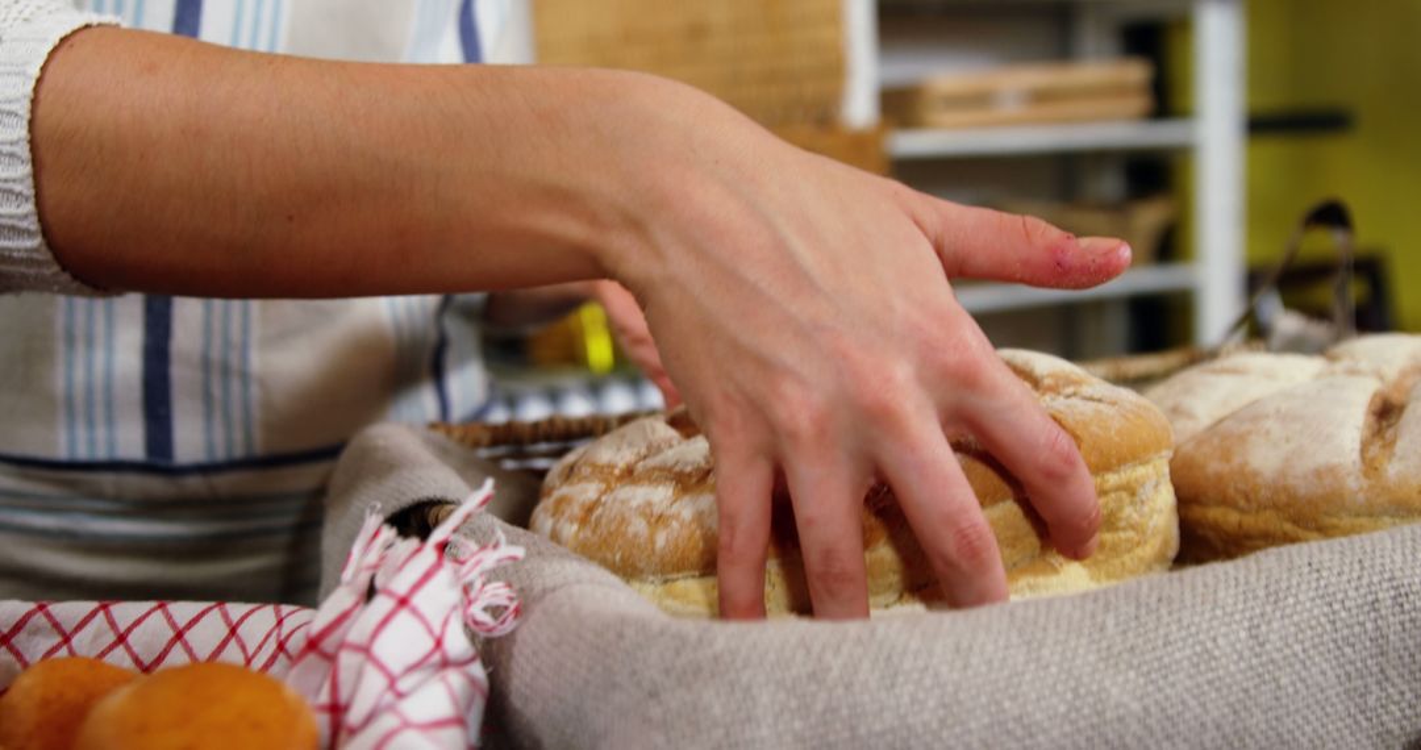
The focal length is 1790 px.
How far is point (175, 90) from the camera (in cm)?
58.8
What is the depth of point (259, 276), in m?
0.61
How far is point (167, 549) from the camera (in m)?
0.91
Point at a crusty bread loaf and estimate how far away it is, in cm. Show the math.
Location: (674, 504)
Endpoints: (532, 528), (1169, 487)
Span in the image = √((1169 - 532)² + (528 - 487)²) = 638 px
Actual span ≈ 23.0 cm
Distance = focal length · actual span / span in the image = 1790 · 23.0 / 638 = 64.5 cm
